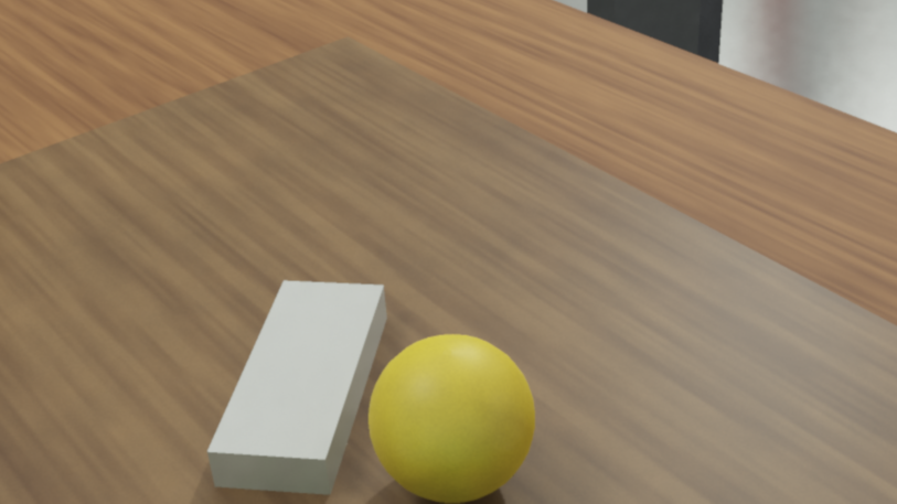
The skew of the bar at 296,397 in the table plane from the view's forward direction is 11 degrees.
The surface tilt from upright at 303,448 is 90 degrees.
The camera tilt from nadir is 56 degrees.
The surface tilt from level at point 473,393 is 36 degrees.
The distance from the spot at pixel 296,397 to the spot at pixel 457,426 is 63 millimetres.
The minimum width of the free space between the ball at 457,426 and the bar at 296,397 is 12 millimetres.
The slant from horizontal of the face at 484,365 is 25 degrees.
